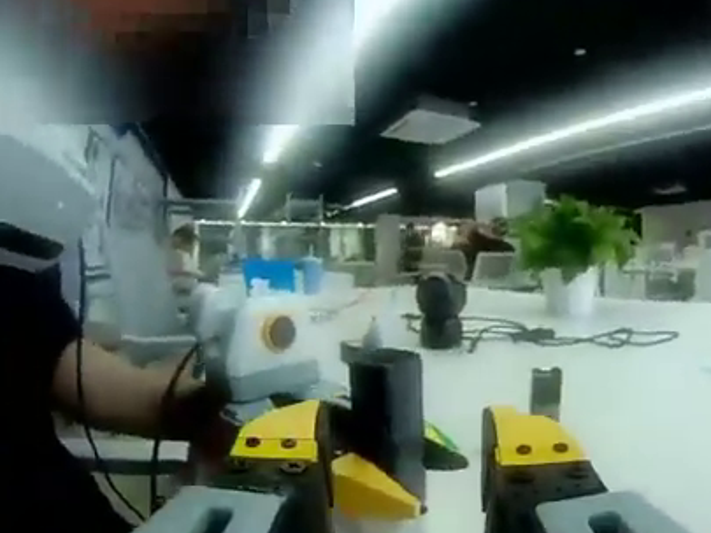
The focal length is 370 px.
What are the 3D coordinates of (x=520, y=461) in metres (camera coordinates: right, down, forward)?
(0.036, 0.047, 0.072)

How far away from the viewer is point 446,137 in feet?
13.399

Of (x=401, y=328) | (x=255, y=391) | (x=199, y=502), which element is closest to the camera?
(x=199, y=502)

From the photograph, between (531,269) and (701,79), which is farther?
(701,79)

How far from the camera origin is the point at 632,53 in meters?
2.005

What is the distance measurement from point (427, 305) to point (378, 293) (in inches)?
33.36

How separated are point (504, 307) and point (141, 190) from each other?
4096 mm

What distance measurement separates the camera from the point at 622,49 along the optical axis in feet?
6.612

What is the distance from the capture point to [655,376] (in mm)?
354

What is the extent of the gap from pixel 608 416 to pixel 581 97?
3.696m

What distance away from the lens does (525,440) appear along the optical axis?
0.262ft

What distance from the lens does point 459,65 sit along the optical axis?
278.1cm

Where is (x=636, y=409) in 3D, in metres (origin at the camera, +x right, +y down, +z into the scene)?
(0.284, 0.162, 0.289)

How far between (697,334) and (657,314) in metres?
0.218

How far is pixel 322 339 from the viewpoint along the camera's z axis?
76.2 cm

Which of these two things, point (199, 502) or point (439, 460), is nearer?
point (199, 502)

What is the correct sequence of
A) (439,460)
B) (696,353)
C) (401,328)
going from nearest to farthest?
1. (439,460)
2. (696,353)
3. (401,328)

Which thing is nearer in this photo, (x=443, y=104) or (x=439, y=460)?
(x=439, y=460)

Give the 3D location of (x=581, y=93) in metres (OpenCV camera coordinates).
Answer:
(2.136, -1.657, 2.811)

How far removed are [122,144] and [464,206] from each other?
4346 mm

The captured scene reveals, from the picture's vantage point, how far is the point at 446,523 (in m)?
0.200

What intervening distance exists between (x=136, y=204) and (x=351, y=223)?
311.0 cm

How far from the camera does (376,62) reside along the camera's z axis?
286.9cm
